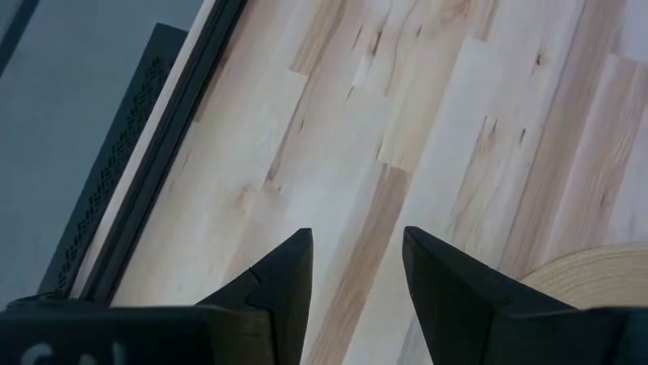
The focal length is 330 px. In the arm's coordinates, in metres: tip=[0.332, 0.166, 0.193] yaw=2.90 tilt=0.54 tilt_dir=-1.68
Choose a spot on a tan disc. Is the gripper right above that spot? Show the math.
Tan disc: pixel (597, 278)
Spot straight below the gripper: (356, 246)
Gap right in the picture ≈ 0.211 m
Gap up in the picture ≈ -0.028 m
Picture right, in the arm's axes = (cos(yaw), sin(yaw)) = (cos(2.90), sin(2.90)) = (-0.971, 0.239)
Picture up, in the arm's axes = (-sin(yaw), cos(yaw)) = (-0.239, -0.971)
Move = gap right · picture right + gap up · picture up = 0.211 · (-0.971, 0.239) + (-0.028) · (-0.239, -0.971) = (-0.198, 0.078) m
Target = tip + move = (0.332, 0.166) + (-0.198, 0.078) = (0.134, 0.244) m
Distance to move = √((-0.198)² + 0.078²) = 0.213 m
Lined up (within 0.02 m)? 0.213 ≥ 0.02, so no
